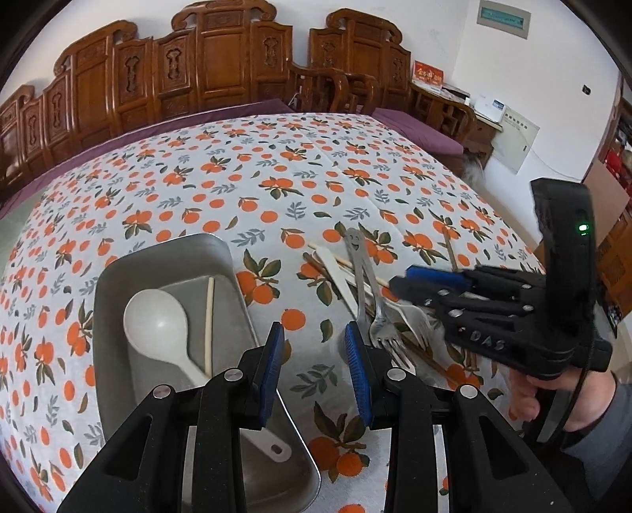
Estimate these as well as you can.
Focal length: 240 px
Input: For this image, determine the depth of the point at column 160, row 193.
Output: 0.299 m
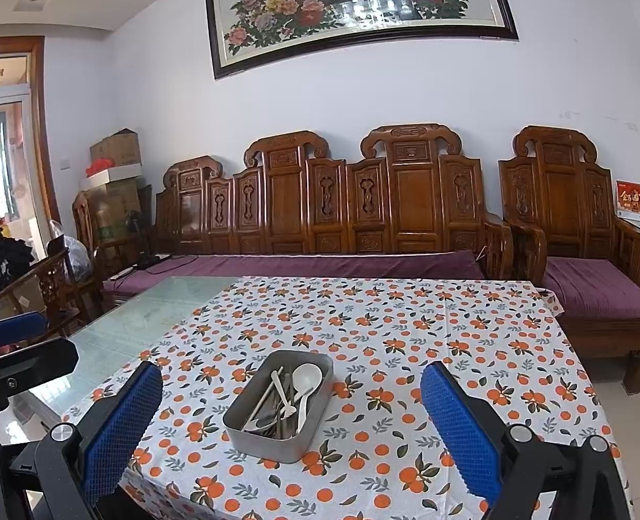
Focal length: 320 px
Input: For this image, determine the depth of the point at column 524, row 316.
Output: 0.675 m
